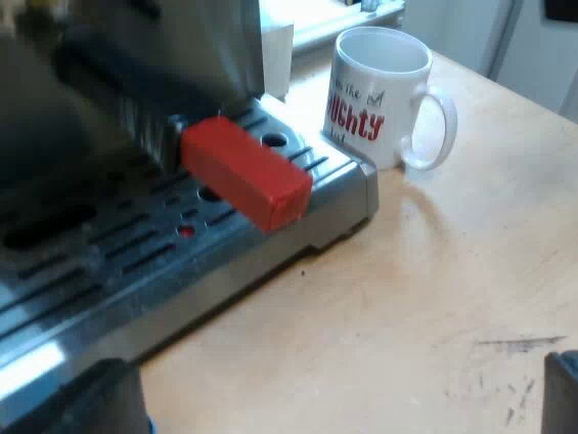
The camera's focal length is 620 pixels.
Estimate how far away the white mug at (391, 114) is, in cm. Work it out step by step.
True size ≈ 11.5 cm
Edges: (384, 168), (403, 33)
Size in pixels = sqrt((403 - 384)^2 + (168 - 33)^2) = 136 px
Depth = focal length * true size / size in pixels = 620 * 11.5 / 136 = 52.4 cm
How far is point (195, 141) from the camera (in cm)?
21.4
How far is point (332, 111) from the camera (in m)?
0.53
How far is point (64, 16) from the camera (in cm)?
25.1
